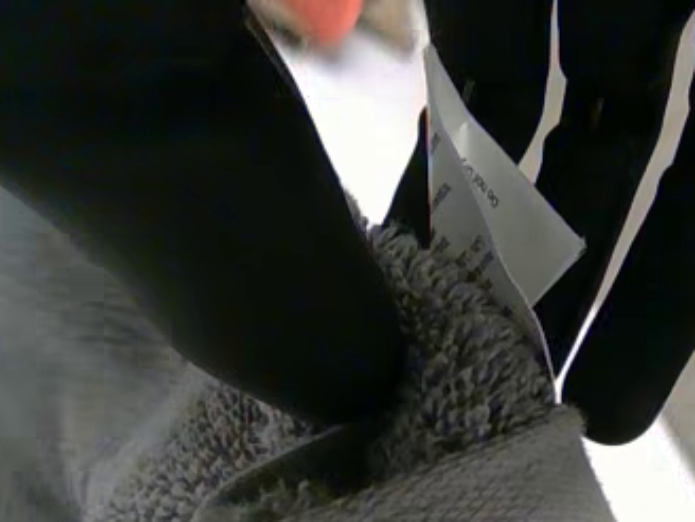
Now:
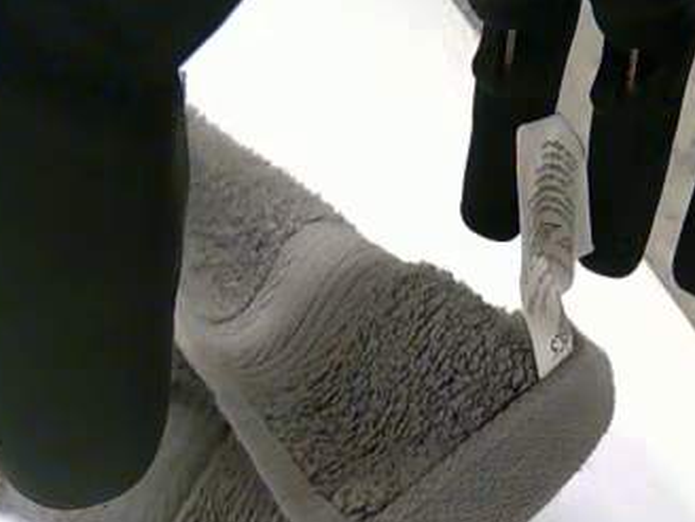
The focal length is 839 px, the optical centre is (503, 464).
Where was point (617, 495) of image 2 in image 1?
out of view
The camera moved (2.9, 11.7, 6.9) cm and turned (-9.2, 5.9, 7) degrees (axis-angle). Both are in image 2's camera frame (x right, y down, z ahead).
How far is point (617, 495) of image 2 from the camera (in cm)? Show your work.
In image 1: out of view, so can't triangulate
Estimated depth: about 39.0 cm
